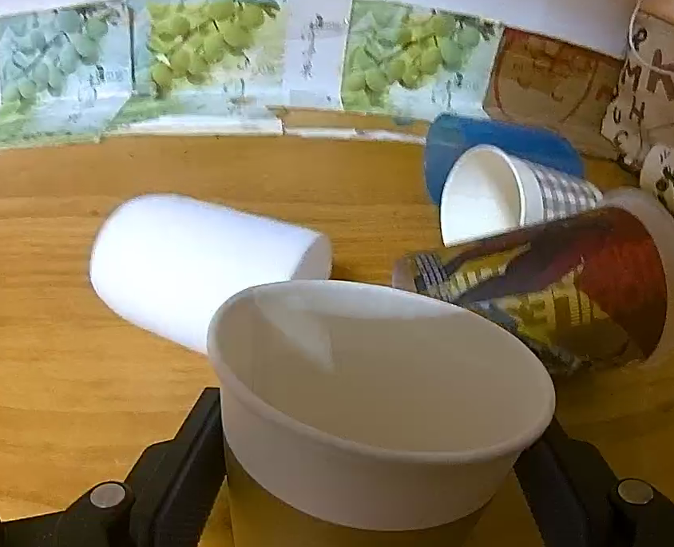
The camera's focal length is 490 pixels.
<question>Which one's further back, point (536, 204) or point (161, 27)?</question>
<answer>Point (161, 27).</answer>
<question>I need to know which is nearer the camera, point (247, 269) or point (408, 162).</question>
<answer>Point (247, 269).</answer>
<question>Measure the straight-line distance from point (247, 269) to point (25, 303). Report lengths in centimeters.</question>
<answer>13.5 centimeters.</answer>
